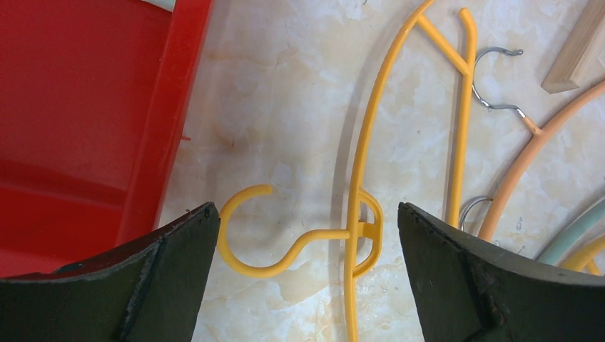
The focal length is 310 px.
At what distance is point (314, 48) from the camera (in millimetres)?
218

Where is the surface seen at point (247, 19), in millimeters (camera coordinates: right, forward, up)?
(-41, 210, 104)

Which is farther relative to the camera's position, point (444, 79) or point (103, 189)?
point (444, 79)

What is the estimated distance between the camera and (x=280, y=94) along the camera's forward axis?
21.6 cm

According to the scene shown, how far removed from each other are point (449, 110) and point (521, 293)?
200mm

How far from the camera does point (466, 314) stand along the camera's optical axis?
0.084 metres

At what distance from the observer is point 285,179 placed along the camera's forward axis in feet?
0.720

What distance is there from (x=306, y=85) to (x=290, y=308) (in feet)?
0.531

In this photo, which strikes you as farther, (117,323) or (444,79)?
(444,79)

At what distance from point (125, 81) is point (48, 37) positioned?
0.050 meters

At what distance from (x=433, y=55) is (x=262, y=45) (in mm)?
128

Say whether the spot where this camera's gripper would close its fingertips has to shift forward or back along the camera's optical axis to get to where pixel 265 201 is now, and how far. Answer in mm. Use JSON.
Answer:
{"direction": "forward", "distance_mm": 69}

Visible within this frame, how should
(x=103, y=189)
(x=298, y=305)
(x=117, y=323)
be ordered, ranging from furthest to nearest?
(x=298, y=305) → (x=103, y=189) → (x=117, y=323)

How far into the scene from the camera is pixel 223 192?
0.213 meters

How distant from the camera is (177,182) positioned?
20.7cm

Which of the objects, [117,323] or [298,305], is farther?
[298,305]

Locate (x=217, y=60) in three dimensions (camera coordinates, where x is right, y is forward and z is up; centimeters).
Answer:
(-6.1, 20.8, 7.5)

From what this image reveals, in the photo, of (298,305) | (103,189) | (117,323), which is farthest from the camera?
(298,305)

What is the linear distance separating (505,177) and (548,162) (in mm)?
46

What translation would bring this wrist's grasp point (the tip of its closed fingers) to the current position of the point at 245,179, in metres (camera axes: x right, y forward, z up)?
(-0.043, 0.066, 0.013)

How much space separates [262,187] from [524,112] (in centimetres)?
21.9

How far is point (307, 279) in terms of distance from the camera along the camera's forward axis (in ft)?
0.740

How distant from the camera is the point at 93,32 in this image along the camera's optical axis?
19.1 cm

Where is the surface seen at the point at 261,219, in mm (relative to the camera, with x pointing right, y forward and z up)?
(-33, 218, -34)

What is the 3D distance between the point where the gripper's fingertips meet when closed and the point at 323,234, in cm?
6.1

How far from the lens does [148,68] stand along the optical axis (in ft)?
0.647

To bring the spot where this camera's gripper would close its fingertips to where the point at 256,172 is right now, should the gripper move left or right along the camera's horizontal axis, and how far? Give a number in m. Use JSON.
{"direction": "left", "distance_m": 0.036}
